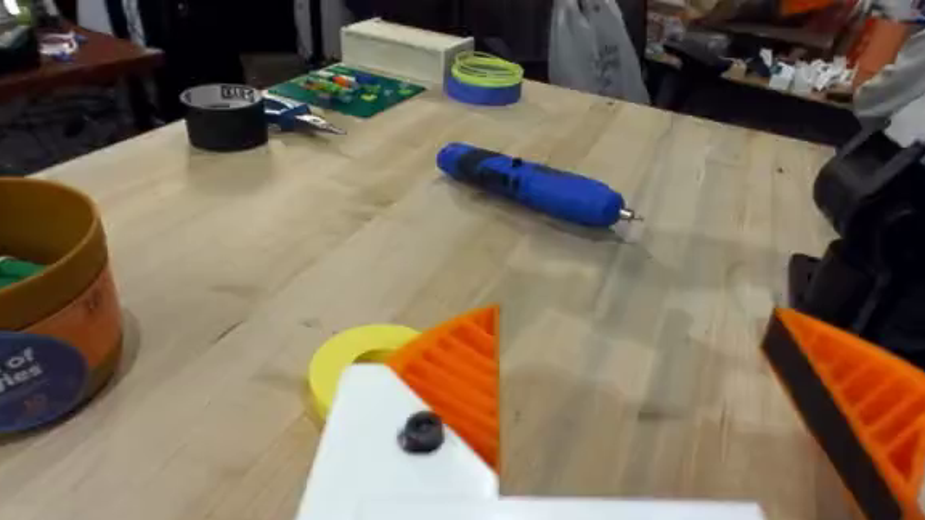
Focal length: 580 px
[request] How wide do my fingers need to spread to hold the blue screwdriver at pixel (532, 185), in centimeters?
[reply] Around 4.6 cm.
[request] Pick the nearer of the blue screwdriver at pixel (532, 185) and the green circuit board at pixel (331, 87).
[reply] The blue screwdriver.
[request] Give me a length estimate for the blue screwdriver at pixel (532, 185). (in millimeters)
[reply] Around 225 mm.
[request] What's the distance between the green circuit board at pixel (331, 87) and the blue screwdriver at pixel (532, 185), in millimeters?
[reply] Around 409 mm.
